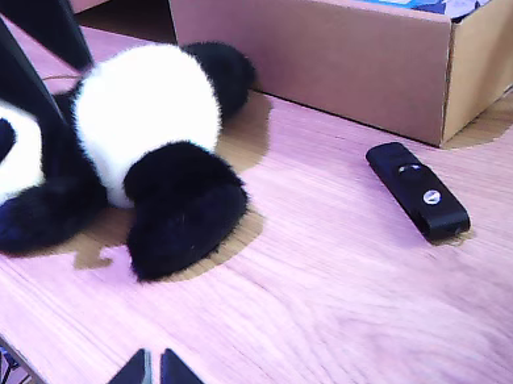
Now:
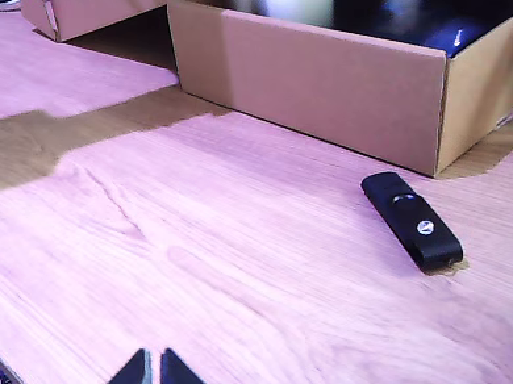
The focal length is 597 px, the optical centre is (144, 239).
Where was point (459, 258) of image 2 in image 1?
[466, 227]
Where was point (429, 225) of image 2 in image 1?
[435, 195]
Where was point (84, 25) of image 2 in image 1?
[84, 2]
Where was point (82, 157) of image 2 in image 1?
hidden
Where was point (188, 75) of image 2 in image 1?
hidden
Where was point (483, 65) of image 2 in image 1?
[490, 30]
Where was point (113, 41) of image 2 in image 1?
[113, 18]
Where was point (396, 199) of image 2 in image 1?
[402, 169]
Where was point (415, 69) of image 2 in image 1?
[419, 35]
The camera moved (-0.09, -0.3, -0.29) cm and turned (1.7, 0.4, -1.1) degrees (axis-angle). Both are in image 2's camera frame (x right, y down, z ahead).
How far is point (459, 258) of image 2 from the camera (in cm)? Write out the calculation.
Match in image 1: (466, 227)
Lens distortion: small
Without the rotation = (466, 227) rotated by (-1.7, -0.4, 1.1) degrees = (461, 251)
Parallax in y = 251 - 258 = -7 px, too small to triangulate
Depth by eye ≈ 26.5 cm
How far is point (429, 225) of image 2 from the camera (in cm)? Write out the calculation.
Match in image 1: (435, 195)
Lens distortion: small
Without the rotation = (435, 195) rotated by (-1.7, -0.4, 1.1) degrees = (430, 218)
Parallax in y = 218 - 225 = -7 px, too small to triangulate
Depth by eye ≈ 27.4 cm
